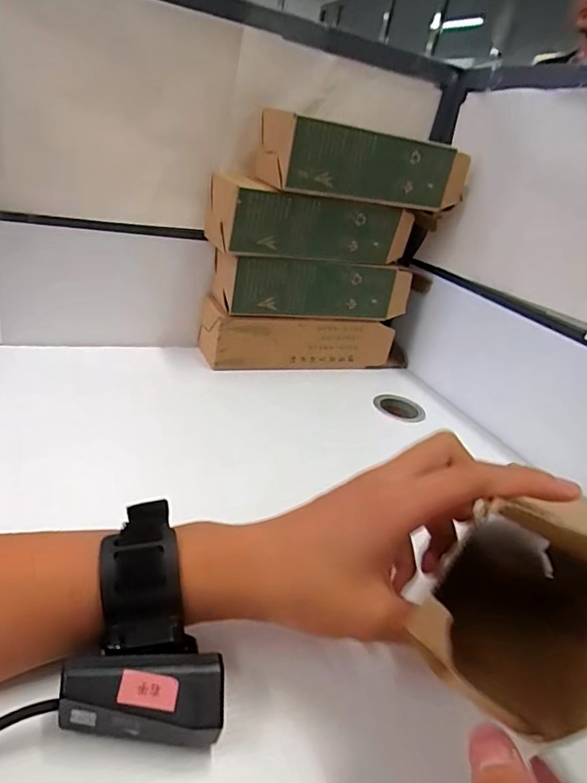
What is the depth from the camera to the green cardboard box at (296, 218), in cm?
55.2
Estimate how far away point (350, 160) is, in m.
0.50
